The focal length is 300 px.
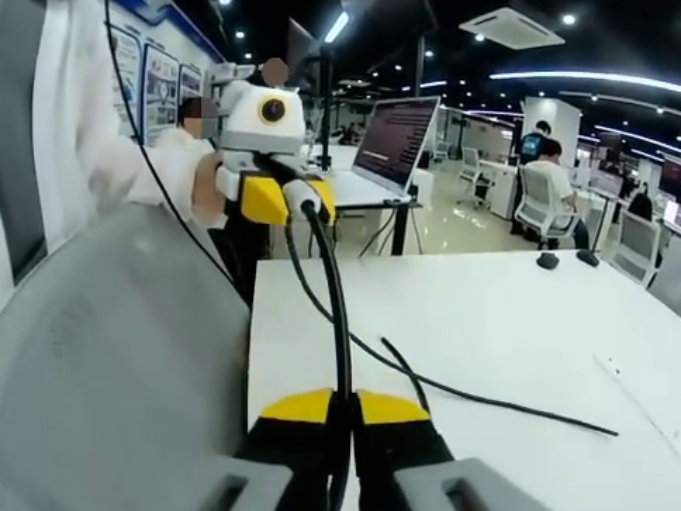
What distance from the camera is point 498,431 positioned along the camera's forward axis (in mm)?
276

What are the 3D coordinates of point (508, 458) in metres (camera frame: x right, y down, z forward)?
(0.190, 0.231, 0.238)

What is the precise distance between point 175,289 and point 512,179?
14.266ft

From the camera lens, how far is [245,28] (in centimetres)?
356.7

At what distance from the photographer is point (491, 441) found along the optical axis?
0.264 metres

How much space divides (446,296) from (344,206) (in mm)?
277

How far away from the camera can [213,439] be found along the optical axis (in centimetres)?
25.4

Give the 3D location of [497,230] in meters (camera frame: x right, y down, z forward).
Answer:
(2.039, -0.337, 3.473)

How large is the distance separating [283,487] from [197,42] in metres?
4.533

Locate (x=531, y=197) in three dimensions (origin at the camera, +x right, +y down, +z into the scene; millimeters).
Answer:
(1719, -531, 2249)

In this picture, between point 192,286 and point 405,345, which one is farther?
point 405,345

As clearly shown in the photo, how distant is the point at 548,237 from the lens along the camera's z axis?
2088 millimetres

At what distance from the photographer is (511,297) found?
566mm

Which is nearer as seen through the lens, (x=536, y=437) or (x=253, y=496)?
(x=253, y=496)

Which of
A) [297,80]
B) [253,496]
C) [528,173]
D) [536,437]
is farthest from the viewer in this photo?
[528,173]

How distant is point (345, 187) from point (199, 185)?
47.0cm

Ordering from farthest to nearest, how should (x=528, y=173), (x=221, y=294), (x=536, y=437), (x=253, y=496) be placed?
(x=528, y=173) → (x=221, y=294) → (x=536, y=437) → (x=253, y=496)

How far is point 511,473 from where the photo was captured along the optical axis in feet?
0.715

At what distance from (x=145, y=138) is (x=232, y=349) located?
259.7 cm

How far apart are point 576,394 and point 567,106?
22.333ft

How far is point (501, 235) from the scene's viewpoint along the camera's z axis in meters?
3.319

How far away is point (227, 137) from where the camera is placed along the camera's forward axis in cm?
22.7

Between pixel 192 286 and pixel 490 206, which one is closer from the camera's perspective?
pixel 192 286
